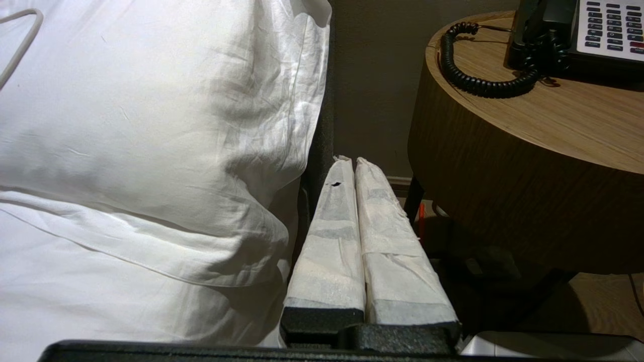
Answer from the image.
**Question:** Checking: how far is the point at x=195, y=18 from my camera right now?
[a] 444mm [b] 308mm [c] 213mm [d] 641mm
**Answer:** [b] 308mm

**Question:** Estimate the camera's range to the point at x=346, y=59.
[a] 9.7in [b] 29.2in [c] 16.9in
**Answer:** [b] 29.2in

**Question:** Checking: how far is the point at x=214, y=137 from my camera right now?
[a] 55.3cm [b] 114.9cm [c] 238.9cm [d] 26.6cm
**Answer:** [d] 26.6cm

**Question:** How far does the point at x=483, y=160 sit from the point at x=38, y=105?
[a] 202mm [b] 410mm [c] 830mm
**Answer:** [b] 410mm

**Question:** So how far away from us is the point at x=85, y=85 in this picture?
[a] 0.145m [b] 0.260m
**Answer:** [b] 0.260m

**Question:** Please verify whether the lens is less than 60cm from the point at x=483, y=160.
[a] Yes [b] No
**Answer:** [a] Yes

